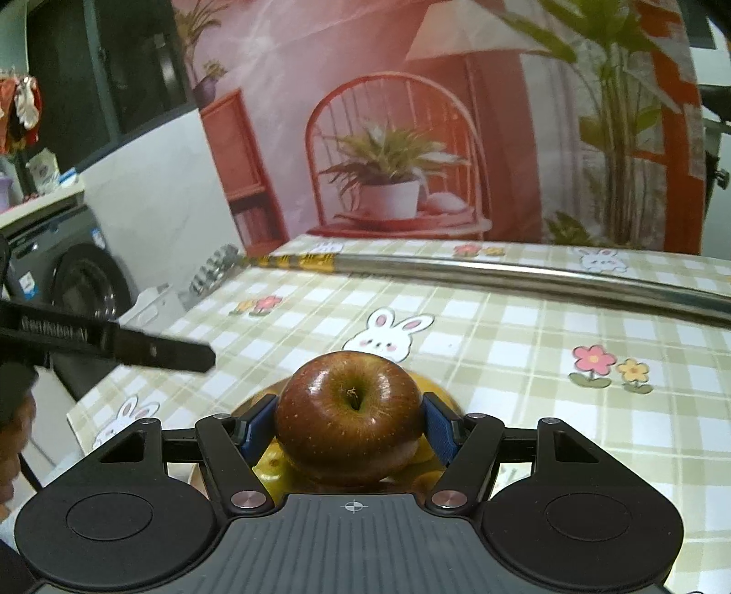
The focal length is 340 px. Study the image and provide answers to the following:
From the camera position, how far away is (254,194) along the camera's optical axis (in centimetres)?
89.5

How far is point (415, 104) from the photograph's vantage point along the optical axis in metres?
0.583

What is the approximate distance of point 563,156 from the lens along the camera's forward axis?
19.85 inches

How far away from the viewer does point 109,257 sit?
49.59 inches

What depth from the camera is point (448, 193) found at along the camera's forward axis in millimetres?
673

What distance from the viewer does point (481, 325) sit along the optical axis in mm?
326

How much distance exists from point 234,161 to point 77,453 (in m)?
0.825

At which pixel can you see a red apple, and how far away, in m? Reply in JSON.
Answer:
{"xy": [348, 414], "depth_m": 0.117}

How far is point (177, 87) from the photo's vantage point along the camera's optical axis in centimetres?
120.3

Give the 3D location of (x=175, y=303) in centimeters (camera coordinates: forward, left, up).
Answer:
(121.6, 68.6, 6.8)

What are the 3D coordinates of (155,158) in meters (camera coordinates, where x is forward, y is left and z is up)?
(1.191, 0.854, 0.707)

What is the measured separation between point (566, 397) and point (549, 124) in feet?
1.776

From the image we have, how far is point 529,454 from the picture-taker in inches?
3.23

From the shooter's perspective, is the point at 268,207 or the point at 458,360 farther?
the point at 268,207

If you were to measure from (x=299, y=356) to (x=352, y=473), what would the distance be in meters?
0.255

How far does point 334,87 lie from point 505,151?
15.38 inches

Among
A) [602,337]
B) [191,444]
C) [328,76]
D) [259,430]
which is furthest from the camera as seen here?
[328,76]

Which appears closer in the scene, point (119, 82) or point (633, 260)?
point (633, 260)
